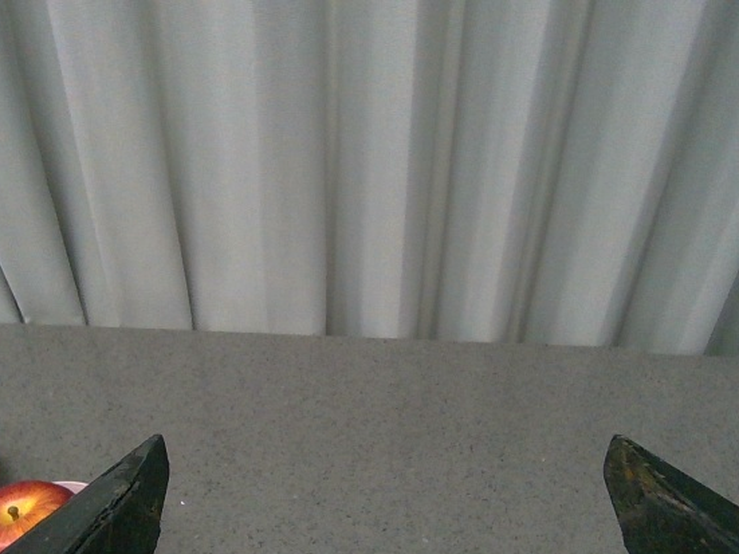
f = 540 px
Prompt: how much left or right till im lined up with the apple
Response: left 20.4 cm

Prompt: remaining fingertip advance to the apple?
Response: 14.9 cm

